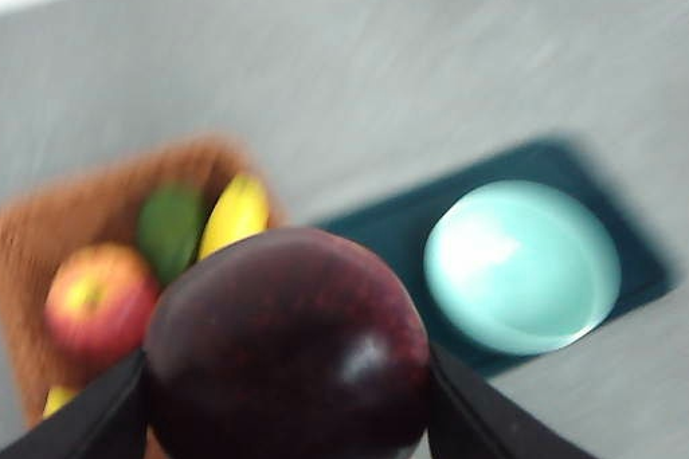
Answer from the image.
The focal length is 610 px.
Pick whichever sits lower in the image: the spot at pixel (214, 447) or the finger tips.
The spot at pixel (214, 447) is lower in the image.
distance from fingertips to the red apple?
About 0.291 meters from the red apple.
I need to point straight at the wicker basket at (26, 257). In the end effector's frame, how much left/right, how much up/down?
The gripper should go 0.186 meters left and 0.105 meters down.
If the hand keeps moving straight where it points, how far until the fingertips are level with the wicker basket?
Something like 0.288 meters.
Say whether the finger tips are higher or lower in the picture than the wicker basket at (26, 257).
In the picture, the finger tips appear lower than the wicker basket at (26, 257).
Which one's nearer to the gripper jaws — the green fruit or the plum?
Closer one's the plum.
